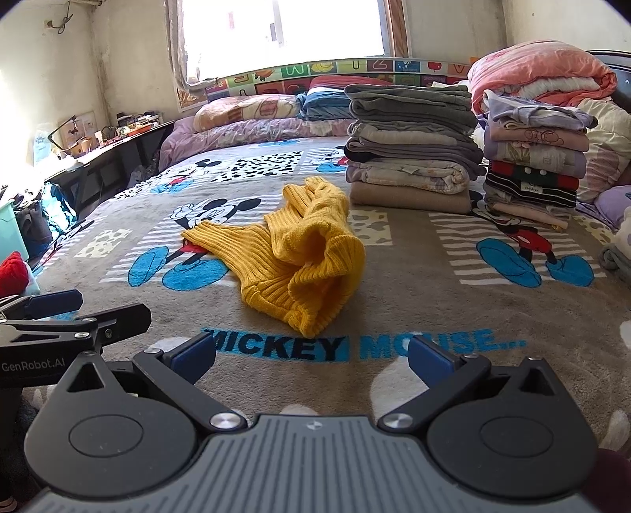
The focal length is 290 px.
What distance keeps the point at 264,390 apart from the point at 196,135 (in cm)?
154.6

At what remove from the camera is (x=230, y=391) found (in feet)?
0.872

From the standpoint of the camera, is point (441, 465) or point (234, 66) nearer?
point (441, 465)

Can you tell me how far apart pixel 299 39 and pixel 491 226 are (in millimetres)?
1789

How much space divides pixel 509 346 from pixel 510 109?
0.409 metres

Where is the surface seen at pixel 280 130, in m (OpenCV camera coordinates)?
(-0.149, -0.650, 1.304)

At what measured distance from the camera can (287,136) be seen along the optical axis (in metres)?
1.298

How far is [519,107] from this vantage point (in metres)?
0.375

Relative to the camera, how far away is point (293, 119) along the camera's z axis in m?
1.326

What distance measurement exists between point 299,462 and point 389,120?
22.74 inches

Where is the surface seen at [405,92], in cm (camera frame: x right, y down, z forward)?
(17.5, -32.7, 46.2)

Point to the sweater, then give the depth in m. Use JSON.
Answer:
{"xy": [299, 257], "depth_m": 0.303}

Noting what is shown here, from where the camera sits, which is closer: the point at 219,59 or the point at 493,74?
the point at 493,74

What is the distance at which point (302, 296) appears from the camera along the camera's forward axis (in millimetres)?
297

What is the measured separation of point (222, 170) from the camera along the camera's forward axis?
97.2cm

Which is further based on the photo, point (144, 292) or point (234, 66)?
point (234, 66)

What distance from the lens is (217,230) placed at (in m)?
0.524

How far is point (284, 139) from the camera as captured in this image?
4.292 ft
